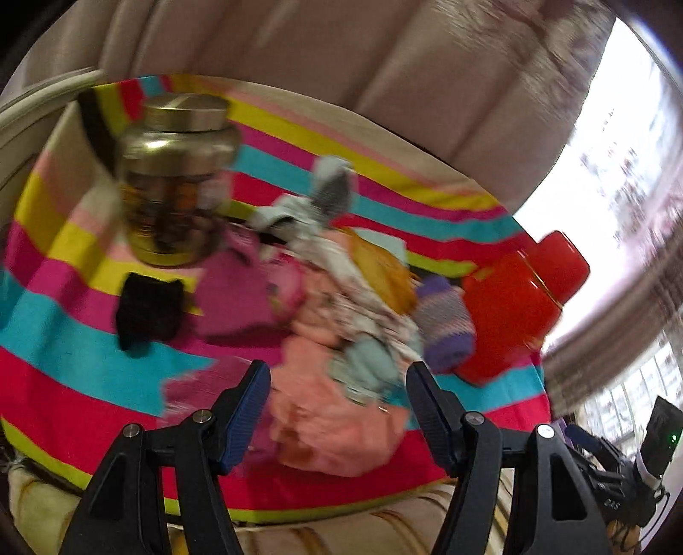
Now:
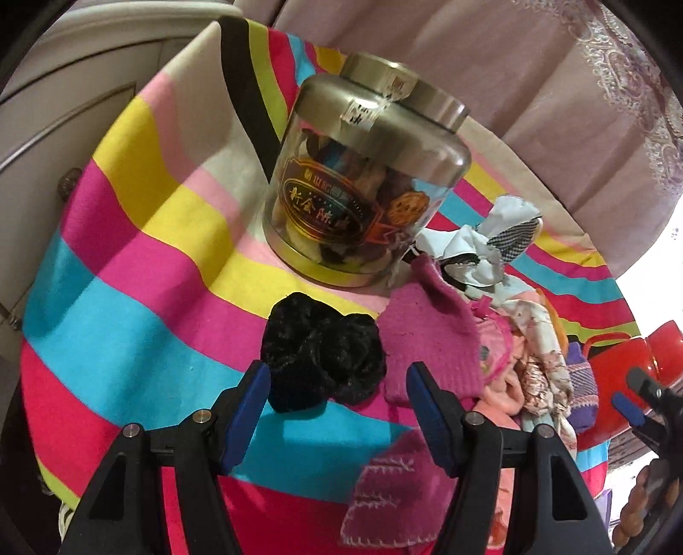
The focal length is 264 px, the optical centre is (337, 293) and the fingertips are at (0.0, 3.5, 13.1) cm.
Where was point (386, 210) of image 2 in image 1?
[174, 204]
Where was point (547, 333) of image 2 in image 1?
[338, 262]
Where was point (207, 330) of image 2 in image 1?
[87, 308]
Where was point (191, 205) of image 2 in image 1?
[72, 233]
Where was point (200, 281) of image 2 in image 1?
[80, 280]
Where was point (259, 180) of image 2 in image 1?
[119, 204]
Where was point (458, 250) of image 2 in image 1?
[275, 216]
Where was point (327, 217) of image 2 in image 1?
[148, 220]
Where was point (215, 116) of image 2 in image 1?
[83, 168]
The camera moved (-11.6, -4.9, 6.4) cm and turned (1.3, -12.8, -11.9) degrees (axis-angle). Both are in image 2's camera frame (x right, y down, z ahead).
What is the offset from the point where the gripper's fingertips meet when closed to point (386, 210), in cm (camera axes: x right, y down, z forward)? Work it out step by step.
Same point in image 1: (174, 204)
Lens distortion: too large to triangulate
Depth ≈ 16.0 cm
Right of the camera ≈ 3.1 cm
Down from the camera ≈ -5.3 cm
Offset = (right, down, depth) - fingertips = (3.1, -5.3, 16.0) - (0.0, 3.5, 13.1) = (3.1, -8.8, 2.9) cm
Between the fingers? no
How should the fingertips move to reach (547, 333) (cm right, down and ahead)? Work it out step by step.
Same point in image 1: (338, 262)
Lens distortion: too large to triangulate
Depth ≈ 16.5 cm
Right of the camera ≈ 17.4 cm
Down from the camera ≈ 3.3 cm
Offset = (right, down, depth) - fingertips = (17.4, 3.3, 16.5) - (0.0, 3.5, 13.1) = (17.4, -0.2, 3.4) cm
Between the fingers? no
